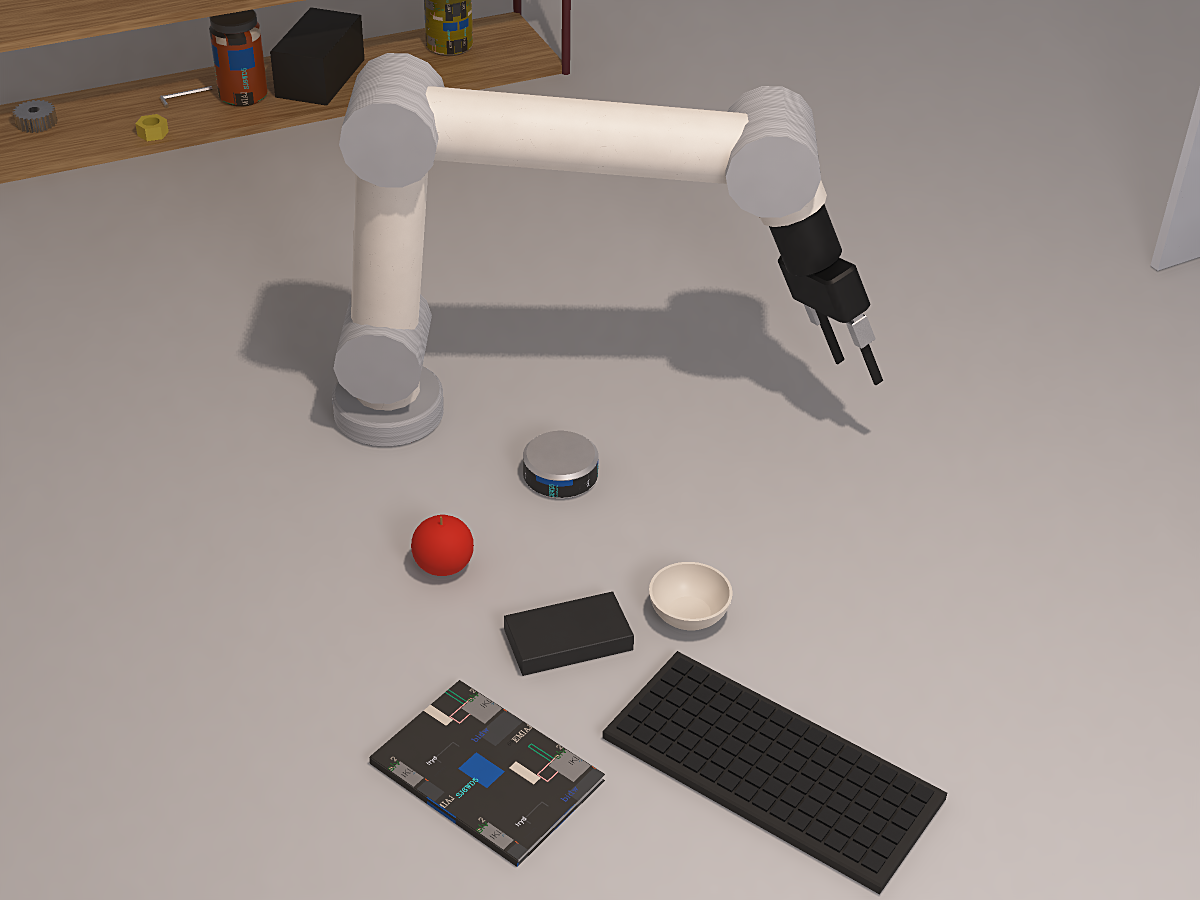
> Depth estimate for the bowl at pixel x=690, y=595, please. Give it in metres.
1.78
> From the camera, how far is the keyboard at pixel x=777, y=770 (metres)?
1.59
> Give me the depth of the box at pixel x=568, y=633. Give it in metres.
1.71
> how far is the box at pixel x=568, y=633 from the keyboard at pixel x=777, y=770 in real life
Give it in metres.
0.26
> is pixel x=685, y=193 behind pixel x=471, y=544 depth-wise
yes
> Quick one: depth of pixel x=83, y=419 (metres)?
1.99
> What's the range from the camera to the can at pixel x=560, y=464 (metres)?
1.89
